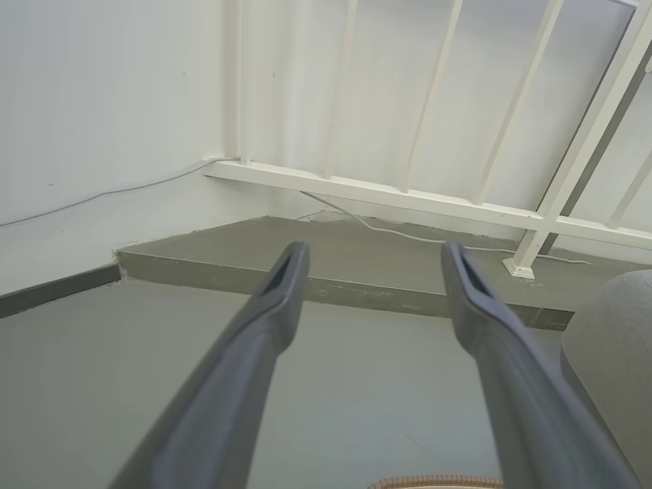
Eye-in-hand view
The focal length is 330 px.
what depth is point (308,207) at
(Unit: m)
0.937 metres
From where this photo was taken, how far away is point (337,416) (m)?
0.560 metres
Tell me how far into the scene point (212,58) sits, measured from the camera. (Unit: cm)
62.8 centimetres
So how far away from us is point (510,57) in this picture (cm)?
75.4 centimetres
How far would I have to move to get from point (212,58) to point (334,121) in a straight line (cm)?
25.4 centimetres
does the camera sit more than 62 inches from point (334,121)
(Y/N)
N
